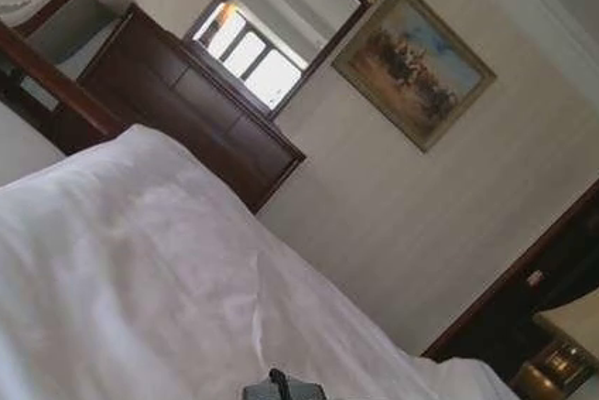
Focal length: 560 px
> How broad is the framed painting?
0.80m
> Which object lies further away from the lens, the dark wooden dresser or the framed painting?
The framed painting
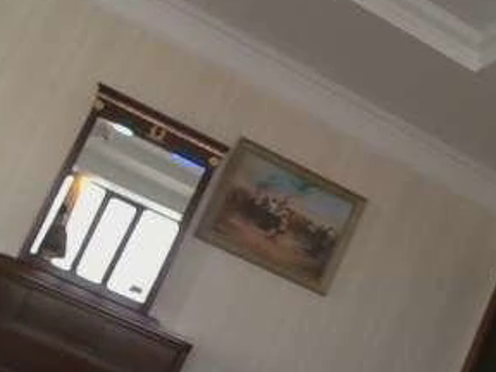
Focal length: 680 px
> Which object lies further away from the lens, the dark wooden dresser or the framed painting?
The framed painting
